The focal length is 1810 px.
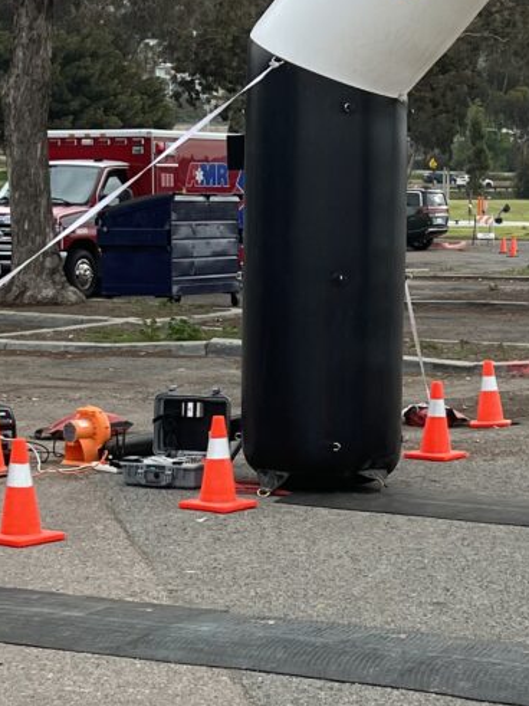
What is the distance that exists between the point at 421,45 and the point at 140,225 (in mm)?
14525

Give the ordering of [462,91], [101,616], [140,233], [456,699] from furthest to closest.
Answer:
[462,91] > [140,233] > [101,616] > [456,699]

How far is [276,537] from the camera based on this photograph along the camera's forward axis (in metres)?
8.72

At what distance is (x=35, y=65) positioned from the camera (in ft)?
84.5

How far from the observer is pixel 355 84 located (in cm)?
944

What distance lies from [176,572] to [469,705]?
2392 millimetres

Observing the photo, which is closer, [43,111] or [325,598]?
[325,598]

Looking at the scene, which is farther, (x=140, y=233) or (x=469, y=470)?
(x=140, y=233)

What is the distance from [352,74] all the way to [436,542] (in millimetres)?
2523

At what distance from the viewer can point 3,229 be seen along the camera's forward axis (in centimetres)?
2843

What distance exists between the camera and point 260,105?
9.59m

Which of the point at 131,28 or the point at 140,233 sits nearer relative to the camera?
the point at 140,233

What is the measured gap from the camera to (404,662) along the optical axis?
20.6ft

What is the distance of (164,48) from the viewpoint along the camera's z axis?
2556 inches

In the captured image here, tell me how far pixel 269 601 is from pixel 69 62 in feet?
197

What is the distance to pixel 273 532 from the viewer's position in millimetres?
8832

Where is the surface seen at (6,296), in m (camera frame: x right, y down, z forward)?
(-3.54, -0.76, 24.97)

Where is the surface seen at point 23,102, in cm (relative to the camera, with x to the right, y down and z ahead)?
(-338, -350, 2573)

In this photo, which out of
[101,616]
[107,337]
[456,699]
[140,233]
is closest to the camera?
[456,699]

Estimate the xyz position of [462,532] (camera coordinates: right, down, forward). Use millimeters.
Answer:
(969, 880, 8798)

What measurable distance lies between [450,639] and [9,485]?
9.09ft

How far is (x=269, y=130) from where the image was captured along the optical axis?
31.3 ft

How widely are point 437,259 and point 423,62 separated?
35.4m
